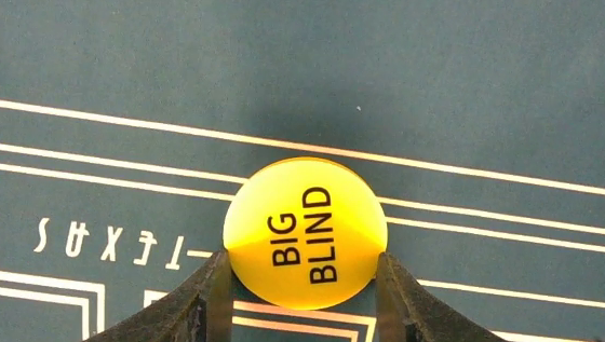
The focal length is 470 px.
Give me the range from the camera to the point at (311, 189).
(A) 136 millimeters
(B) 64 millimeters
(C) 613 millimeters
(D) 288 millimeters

(A)

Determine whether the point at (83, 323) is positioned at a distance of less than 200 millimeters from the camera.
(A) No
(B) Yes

(B)

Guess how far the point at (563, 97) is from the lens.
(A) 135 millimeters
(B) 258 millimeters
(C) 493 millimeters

(A)

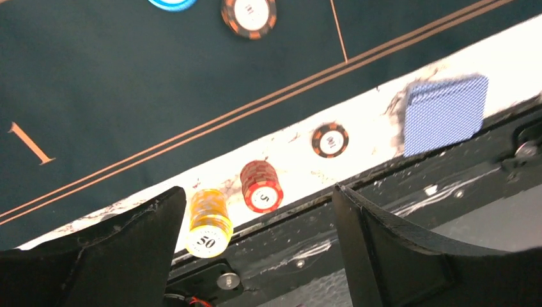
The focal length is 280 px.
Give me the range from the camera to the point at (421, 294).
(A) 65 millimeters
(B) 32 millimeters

(A)

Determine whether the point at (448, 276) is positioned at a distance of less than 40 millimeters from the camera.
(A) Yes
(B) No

(B)

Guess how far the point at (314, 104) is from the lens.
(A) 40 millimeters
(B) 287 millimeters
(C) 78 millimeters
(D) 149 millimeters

(B)

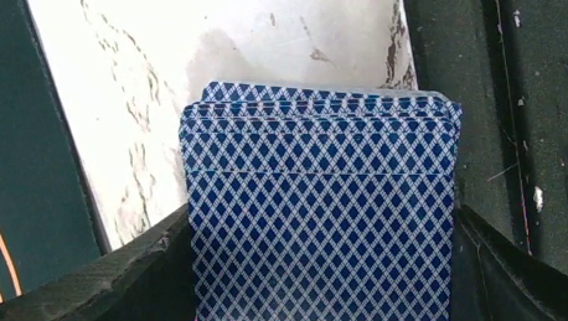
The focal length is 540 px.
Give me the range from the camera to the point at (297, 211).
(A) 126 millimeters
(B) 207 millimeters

(A)

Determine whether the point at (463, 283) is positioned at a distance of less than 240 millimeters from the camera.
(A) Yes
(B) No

(A)

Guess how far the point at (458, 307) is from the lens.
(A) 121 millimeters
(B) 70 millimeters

(A)

